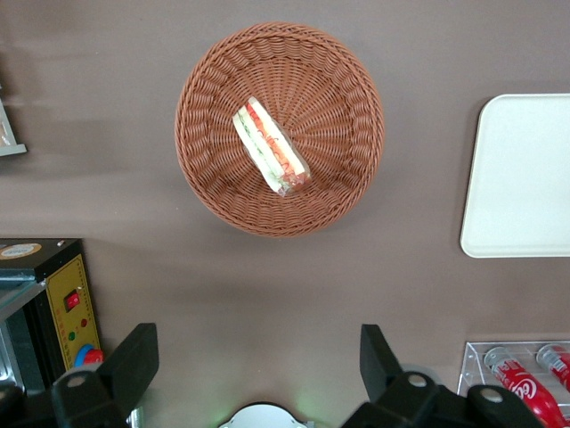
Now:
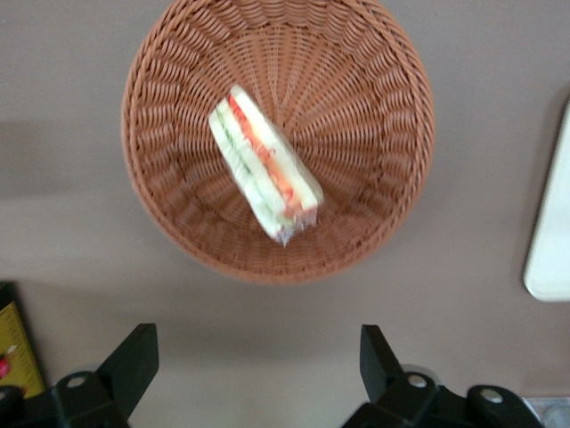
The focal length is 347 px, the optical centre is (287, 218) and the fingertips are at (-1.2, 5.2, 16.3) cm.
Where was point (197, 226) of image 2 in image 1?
[221, 195]
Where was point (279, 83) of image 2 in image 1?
[281, 96]
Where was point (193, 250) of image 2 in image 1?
[218, 210]
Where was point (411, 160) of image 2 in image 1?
[370, 149]
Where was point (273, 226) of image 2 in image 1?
[276, 185]
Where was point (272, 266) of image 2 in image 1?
[274, 223]
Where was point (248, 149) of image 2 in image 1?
[260, 138]
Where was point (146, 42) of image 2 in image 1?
[196, 68]
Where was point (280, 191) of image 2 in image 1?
[280, 164]
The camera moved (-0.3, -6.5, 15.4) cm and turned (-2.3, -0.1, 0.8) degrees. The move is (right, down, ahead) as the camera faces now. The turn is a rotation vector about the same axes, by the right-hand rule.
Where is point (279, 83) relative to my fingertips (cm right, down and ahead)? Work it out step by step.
In image 1: (281, 96)
Lens distortion: small
Without the rotation = (281, 96) rotated by (2.3, 0.1, -0.8) degrees = (280, 80)
Disparity in y = 80 - 83 = -3 px, too small to triangulate
Depth ≈ 34.5 cm
Right of the camera = (x - centre x) · depth / focal length = (279 - 287) · 34.5 / 347 = -0.8 cm
Down from the camera = (y - centre y) · depth / focal length = (83 - 218) · 34.5 / 347 = -13.4 cm
From the fingertips = (right, down, depth) - fingertips = (-0.8, -13.4, 34.5) - (-1.2, 5.2, 16.3) = (0.4, -18.6, 18.2) cm
Is that point where the fingertips would close? no
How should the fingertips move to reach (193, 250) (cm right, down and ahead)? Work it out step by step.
In image 1: (218, 210)
Lens distortion: small
Without the rotation = (218, 210) rotated by (2.3, 0.1, -0.8) degrees = (218, 197)
Disparity in y = 197 - 250 = -53 px
Pixels from centre = 197 - 218 = -21 px
Depth = (focal length · move down - pixels from centre · move ahead) / disparity = (347 · (-6.5) - (-21) · 15.4) / (-53) = (-2255.5 - (-323.4)) / (-53) = -1932.1 / (-53) = 36.5 cm
Right of the camera = (x - centre x) · depth / focal length = (193 - 287) · 36.5 / 347 = -9.9 cm
Down from the camera = (y - centre y) · depth / focal length = (250 - 218) · 36.5 / 347 = 3.4 cm
From the fingertips = (right, down, depth) - fingertips = (-9.9, 3.4, 36.5) - (-1.2, 5.2, 16.3) = (-8.7, -1.8, 20.2) cm
Is that point where the fingertips would close? no
